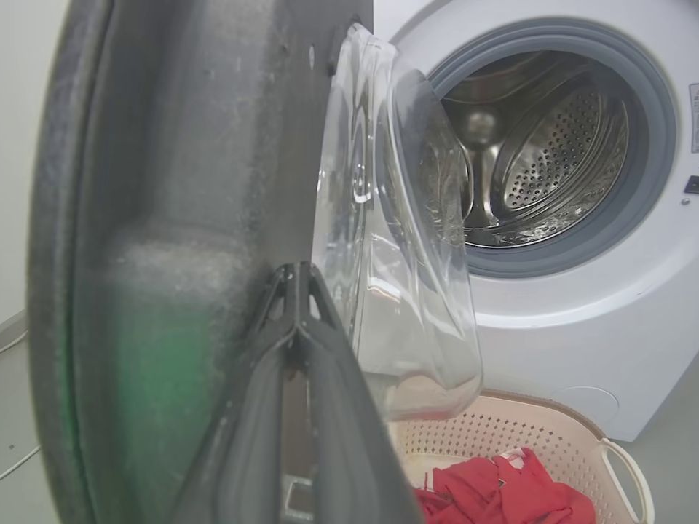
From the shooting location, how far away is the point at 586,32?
1.383 feet

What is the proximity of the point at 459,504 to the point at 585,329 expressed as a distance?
322 mm

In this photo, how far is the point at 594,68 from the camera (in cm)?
46.4

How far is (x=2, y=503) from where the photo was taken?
51.0 cm

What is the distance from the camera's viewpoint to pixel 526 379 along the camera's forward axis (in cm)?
65.3

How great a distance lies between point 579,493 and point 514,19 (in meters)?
0.65

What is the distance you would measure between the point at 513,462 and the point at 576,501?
0.11 metres

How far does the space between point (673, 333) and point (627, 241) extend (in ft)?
0.54

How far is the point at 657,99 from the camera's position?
1.447ft

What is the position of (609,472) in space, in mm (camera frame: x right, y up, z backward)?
(347, -283, -513)

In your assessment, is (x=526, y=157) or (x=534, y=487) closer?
(x=534, y=487)

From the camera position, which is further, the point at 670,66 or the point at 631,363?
the point at 631,363

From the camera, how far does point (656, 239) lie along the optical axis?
0.52 metres

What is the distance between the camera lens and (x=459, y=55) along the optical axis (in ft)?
1.50

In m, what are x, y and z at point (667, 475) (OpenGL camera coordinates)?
(0.549, -0.370, -0.659)

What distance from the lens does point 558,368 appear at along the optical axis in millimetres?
629

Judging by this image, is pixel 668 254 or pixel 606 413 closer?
pixel 668 254

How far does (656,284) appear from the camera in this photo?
53.3 centimetres

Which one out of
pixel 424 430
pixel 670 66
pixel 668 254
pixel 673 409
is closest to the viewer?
pixel 670 66

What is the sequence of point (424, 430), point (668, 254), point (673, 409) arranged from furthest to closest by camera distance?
point (673, 409)
point (424, 430)
point (668, 254)

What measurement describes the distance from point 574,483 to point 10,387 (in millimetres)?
1107

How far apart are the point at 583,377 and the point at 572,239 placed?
9.42 inches

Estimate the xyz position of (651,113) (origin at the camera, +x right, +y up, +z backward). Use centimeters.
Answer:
(35.9, 17.8, -45.0)
